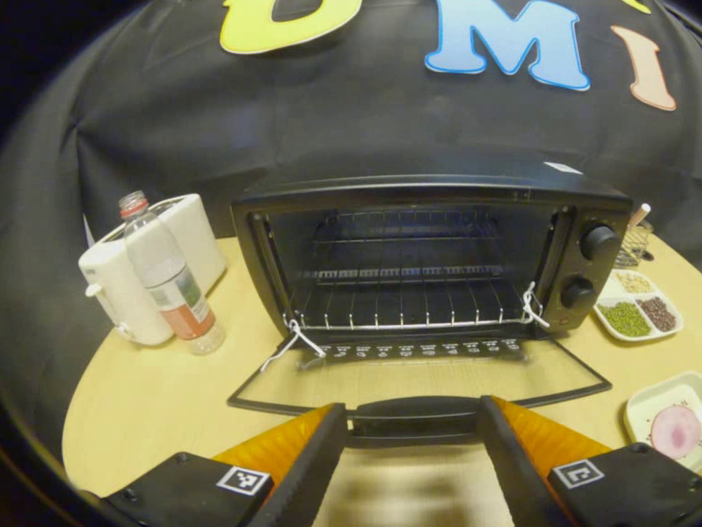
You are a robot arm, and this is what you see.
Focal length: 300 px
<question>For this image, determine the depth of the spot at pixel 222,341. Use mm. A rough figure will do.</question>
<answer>~357 mm</answer>
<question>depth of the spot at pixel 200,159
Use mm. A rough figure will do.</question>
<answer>~543 mm</answer>
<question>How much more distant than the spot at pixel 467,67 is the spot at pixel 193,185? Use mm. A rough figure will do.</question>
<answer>~191 mm</answer>
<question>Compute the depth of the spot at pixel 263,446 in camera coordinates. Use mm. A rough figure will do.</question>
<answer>~92 mm</answer>
